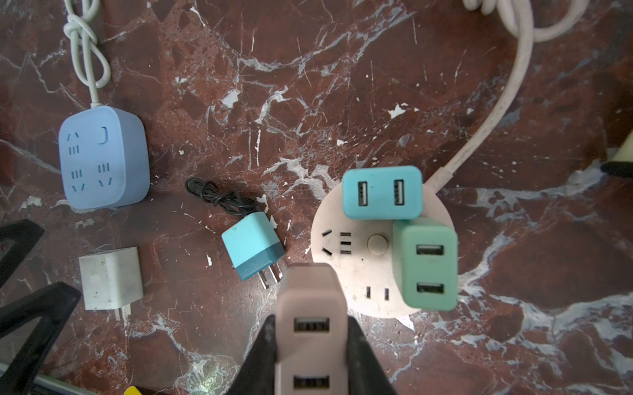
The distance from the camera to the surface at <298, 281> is 8.8 cm.
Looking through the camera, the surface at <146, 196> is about 25.7 cm away.
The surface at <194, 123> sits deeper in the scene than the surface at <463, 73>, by 6.7 cm.
